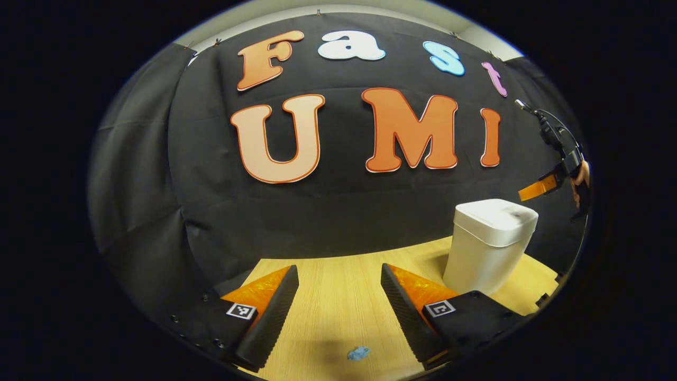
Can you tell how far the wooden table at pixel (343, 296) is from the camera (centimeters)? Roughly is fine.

41 cm

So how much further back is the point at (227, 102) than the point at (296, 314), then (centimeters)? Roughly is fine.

14 cm

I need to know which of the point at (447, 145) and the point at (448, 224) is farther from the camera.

the point at (448, 224)

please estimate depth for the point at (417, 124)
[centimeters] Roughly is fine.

50 cm

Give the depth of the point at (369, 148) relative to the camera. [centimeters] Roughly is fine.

53 cm

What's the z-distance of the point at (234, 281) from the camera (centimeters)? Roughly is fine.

57 cm

